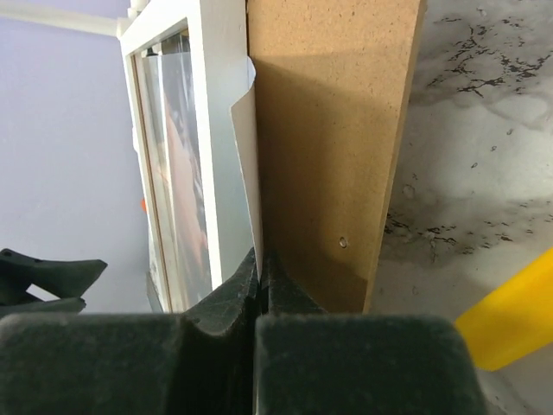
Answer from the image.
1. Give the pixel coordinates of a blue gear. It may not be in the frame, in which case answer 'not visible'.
not visible
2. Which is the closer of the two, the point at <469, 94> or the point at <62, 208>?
the point at <469, 94>
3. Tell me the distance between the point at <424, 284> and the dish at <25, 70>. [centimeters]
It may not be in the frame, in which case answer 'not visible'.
not visible
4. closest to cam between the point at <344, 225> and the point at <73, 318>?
the point at <73, 318>
